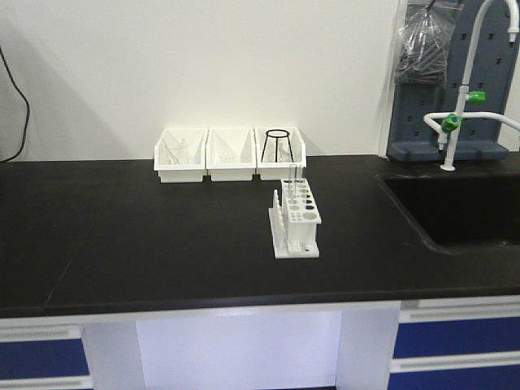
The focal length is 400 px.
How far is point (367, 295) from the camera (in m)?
0.823
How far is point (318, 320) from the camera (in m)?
1.334
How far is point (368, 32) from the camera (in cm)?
131.6
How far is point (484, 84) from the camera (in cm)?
136.4
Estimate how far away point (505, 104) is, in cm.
141.8
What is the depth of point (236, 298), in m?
0.798
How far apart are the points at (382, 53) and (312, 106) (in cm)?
28.7
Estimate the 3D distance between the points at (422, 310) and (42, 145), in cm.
131.4
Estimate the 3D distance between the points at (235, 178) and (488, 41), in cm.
92.8
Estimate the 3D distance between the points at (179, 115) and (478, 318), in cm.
106.5
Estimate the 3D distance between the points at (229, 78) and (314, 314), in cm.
83.8
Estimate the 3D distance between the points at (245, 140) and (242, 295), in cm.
73.9
